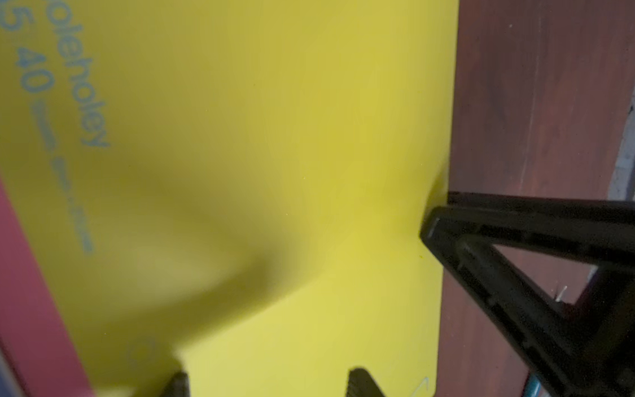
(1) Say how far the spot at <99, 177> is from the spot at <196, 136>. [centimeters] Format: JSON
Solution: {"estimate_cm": 2.1}
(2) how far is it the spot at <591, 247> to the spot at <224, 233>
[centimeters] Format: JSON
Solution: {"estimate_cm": 11.6}
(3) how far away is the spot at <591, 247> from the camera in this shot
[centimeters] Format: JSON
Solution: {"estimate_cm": 13.2}
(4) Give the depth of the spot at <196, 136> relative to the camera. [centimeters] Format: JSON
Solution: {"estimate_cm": 8.0}
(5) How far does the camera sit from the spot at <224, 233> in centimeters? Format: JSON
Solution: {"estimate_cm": 9.3}
